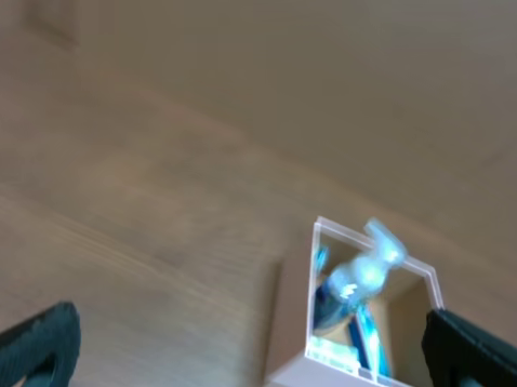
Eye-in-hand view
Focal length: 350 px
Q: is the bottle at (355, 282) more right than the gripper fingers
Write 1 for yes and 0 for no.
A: 1
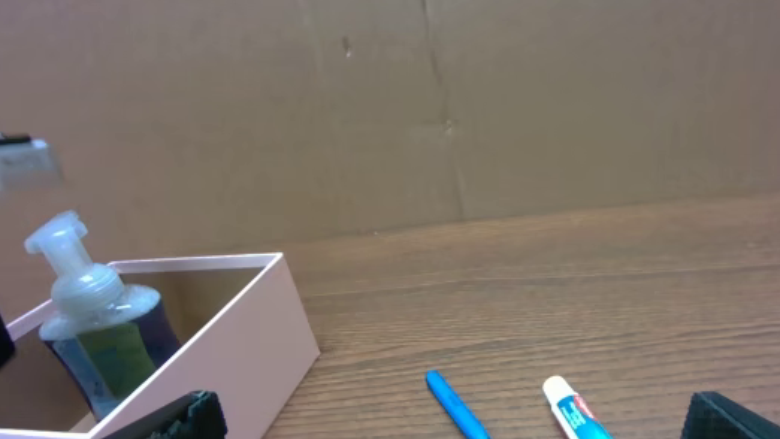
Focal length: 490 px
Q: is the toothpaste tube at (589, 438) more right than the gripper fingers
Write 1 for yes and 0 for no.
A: 1
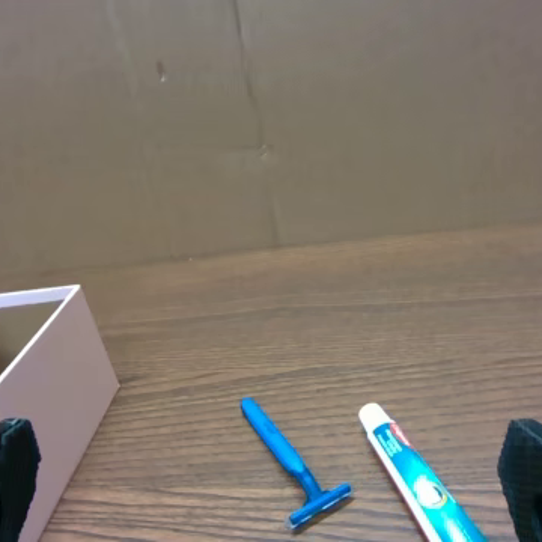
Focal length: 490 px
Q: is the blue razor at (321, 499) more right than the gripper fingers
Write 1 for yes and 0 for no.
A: 1
